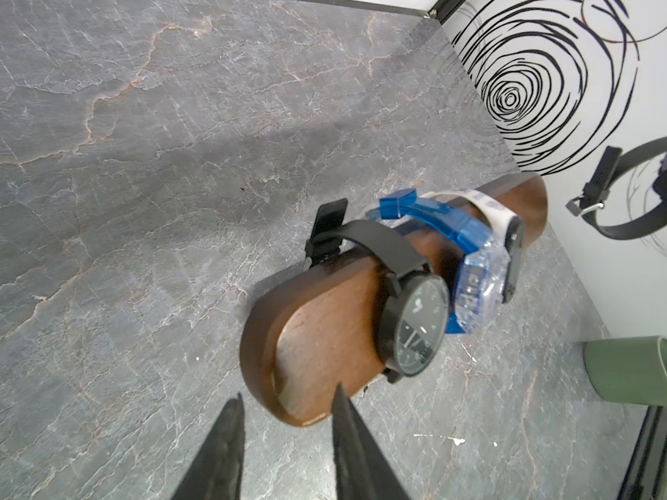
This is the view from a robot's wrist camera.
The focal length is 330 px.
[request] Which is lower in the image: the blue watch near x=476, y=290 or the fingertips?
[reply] the fingertips
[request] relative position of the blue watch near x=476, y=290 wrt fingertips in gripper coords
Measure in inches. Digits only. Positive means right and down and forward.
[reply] [3.2, 0.0, 2.1]
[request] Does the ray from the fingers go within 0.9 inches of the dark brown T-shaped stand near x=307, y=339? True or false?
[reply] true
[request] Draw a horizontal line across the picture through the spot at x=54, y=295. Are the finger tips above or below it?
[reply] below
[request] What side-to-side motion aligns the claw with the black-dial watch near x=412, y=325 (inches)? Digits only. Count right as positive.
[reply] 1.9
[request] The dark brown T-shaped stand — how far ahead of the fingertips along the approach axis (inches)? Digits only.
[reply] 0.8
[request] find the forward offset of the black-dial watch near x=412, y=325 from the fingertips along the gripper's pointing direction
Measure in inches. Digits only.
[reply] 1.4
